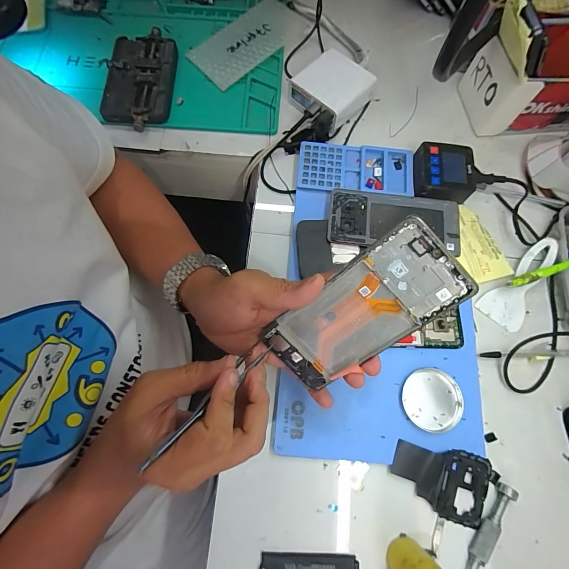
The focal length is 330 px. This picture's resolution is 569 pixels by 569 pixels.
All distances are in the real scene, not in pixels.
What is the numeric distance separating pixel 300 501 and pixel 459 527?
0.527 ft

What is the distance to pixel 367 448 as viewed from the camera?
341mm

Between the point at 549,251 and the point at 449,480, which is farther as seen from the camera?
the point at 549,251

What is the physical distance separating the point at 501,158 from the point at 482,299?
0.218 metres

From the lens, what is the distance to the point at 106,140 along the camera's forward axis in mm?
340

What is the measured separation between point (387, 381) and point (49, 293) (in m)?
0.326

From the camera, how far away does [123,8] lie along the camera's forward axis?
0.536 metres

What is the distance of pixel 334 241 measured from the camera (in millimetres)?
394

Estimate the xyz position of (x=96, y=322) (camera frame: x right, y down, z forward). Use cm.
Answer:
(-18.2, 3.6, 31.9)

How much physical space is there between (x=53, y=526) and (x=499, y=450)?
1.375ft

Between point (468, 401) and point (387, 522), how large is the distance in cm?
15.4

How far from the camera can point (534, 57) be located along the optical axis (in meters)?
0.367

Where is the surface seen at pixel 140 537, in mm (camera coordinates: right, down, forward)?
(-193, 340, 444)

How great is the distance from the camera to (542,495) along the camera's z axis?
342 millimetres

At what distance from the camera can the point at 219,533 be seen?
32.1cm

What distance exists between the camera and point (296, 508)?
1.086ft

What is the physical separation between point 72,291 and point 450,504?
0.407 m

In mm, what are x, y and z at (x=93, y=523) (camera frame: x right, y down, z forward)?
(-152, 190, 262)

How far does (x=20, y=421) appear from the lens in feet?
0.781

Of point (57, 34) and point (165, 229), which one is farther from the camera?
point (57, 34)

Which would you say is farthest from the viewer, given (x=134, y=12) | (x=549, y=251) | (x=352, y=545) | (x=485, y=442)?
(x=134, y=12)

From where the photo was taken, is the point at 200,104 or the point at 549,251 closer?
the point at 549,251

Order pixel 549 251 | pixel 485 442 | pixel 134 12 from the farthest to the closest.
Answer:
pixel 134 12 → pixel 549 251 → pixel 485 442
